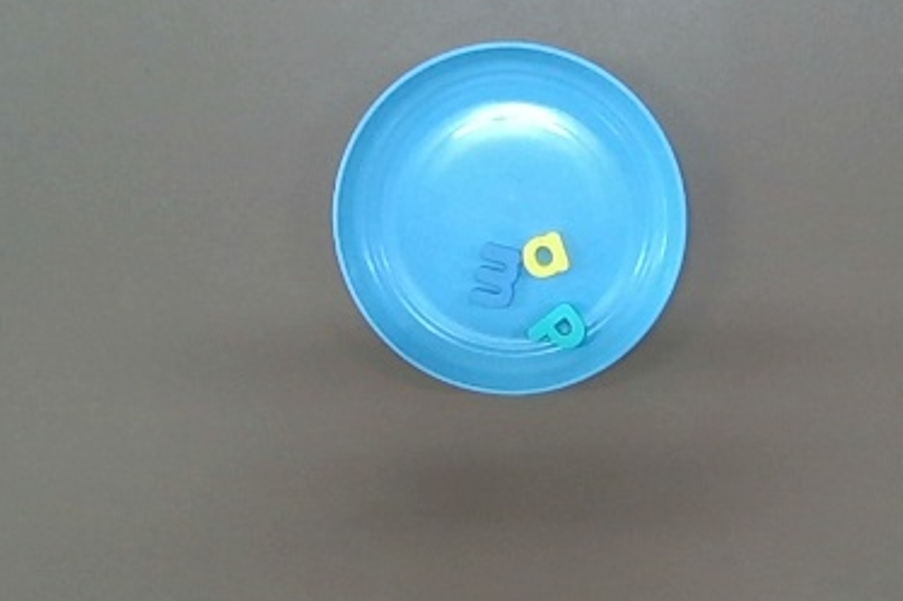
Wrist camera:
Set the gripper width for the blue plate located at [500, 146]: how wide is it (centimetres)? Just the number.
19.7
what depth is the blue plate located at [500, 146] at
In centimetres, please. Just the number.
53.5
